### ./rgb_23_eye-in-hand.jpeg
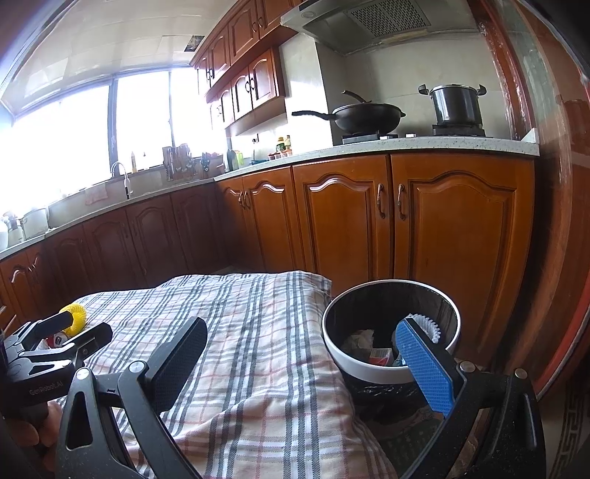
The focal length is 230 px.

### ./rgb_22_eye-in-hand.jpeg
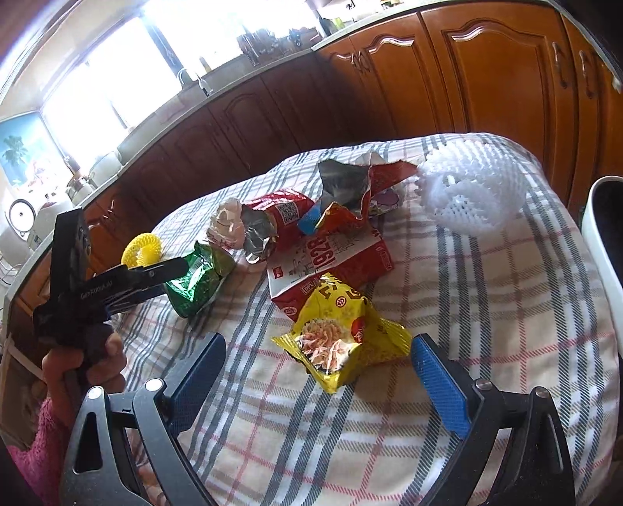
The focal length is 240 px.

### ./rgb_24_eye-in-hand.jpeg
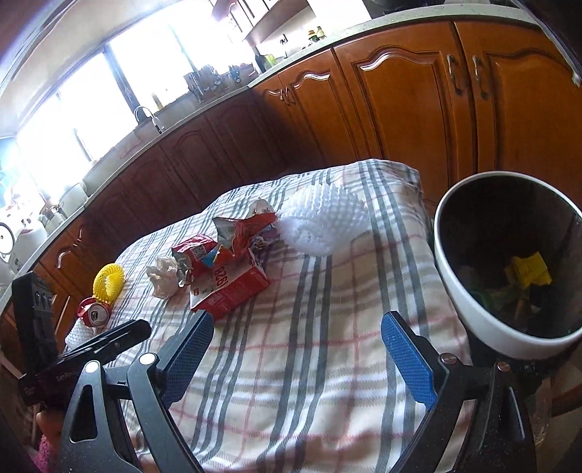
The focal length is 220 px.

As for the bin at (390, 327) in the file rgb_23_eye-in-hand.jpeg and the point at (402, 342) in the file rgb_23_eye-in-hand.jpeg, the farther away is the bin at (390, 327) in the file rgb_23_eye-in-hand.jpeg.
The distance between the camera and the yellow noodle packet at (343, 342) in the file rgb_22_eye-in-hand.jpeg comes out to 10.7 cm.
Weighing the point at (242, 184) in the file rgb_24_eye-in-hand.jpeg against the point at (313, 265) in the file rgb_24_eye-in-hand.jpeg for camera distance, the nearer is the point at (313, 265) in the file rgb_24_eye-in-hand.jpeg.
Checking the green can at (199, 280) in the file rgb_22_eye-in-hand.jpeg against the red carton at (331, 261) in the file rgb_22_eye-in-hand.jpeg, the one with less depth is the red carton.
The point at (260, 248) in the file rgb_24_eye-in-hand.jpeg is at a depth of 27.2 cm.
